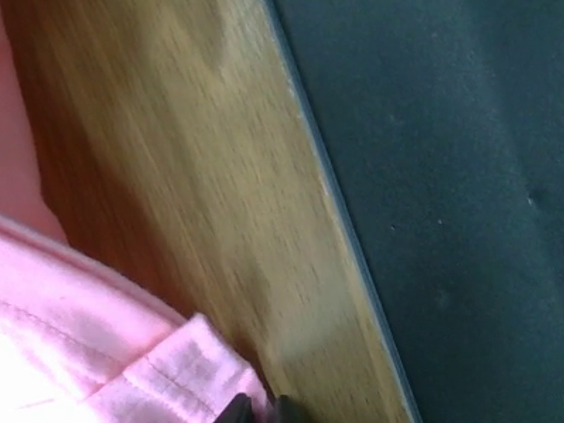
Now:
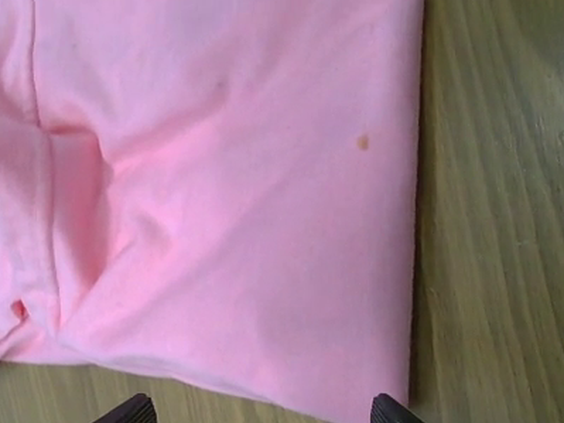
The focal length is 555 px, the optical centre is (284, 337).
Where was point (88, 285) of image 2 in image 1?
out of view
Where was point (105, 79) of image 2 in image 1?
out of view
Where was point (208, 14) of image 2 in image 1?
out of view
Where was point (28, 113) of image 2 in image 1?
out of view
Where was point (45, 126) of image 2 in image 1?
out of view
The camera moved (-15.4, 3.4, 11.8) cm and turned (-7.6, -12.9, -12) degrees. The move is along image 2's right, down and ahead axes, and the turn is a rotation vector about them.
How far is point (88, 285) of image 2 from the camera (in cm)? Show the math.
Match in image 1: out of view, so can't triangulate
Depth by eye ≈ 25.6 cm
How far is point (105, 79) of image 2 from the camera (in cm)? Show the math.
Match in image 1: out of view, so can't triangulate
Depth by eye ≈ 23.5 cm
